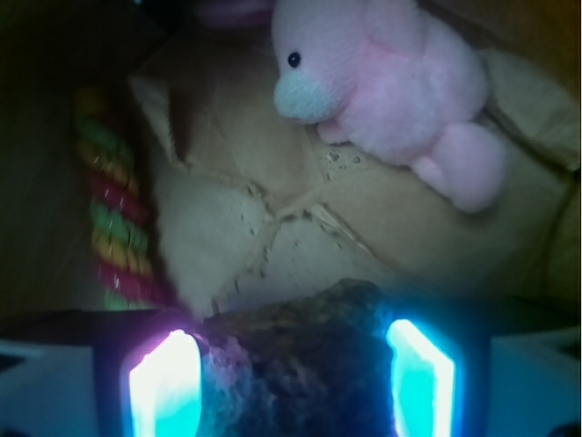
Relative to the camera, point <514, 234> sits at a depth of 9.5 cm.
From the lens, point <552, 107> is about 8.4 cm away.
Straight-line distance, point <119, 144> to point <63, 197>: 3.2 cm.
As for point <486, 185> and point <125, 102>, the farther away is point <125, 102>.
